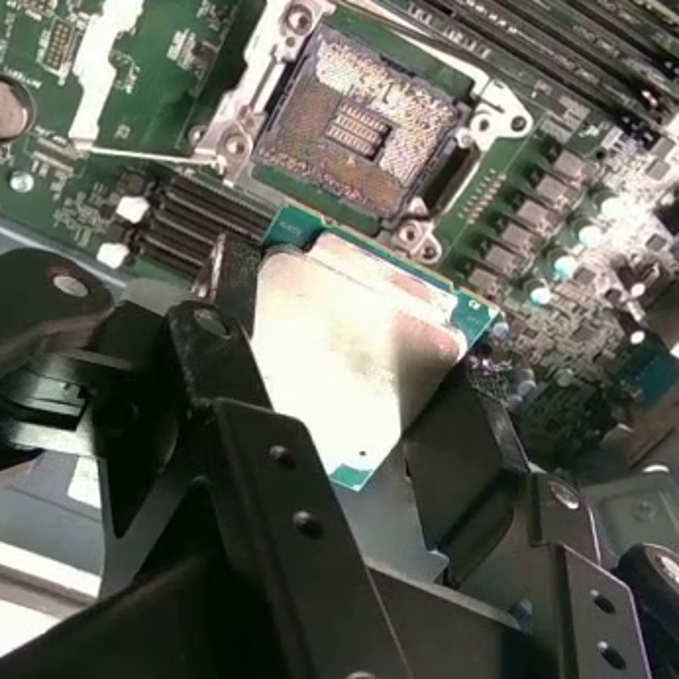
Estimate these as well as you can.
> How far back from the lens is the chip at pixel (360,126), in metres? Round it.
0.27 metres
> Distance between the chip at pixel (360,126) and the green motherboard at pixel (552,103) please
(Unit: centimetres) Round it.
7 centimetres
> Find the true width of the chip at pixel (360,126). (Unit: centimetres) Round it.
6 centimetres
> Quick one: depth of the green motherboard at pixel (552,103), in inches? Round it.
10 inches
